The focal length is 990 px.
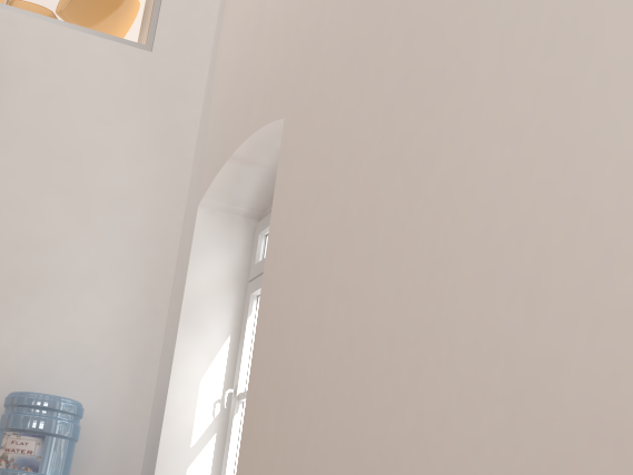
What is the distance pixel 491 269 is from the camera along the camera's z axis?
227 cm

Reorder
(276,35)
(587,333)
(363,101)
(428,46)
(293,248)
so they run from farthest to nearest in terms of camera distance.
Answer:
(276,35) → (293,248) → (363,101) → (428,46) → (587,333)

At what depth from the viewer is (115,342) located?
523 centimetres

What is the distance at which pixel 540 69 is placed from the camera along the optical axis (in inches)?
89.0

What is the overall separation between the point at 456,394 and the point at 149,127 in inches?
146

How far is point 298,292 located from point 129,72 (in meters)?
2.67

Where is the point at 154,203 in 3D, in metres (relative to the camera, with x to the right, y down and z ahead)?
(-0.91, -0.19, 5.51)

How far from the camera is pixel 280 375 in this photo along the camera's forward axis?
344cm

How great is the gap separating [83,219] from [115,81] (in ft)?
2.78

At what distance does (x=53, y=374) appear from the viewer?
16.6 ft

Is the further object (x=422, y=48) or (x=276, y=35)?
(x=276, y=35)

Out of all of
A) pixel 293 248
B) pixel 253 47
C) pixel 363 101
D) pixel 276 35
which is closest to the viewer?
pixel 363 101

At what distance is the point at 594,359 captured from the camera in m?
1.85

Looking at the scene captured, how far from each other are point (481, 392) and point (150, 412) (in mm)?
3313

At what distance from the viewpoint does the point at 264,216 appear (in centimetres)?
531

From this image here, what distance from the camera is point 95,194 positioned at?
5395 mm

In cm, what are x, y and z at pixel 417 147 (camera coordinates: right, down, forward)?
(29, -26, 280)

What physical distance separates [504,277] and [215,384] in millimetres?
3083

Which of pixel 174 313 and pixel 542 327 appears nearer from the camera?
pixel 542 327

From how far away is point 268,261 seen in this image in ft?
12.7

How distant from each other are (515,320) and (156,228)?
361 cm

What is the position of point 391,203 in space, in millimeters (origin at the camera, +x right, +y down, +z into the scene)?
(218, -101, 2886)

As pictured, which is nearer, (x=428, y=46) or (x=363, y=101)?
(x=428, y=46)
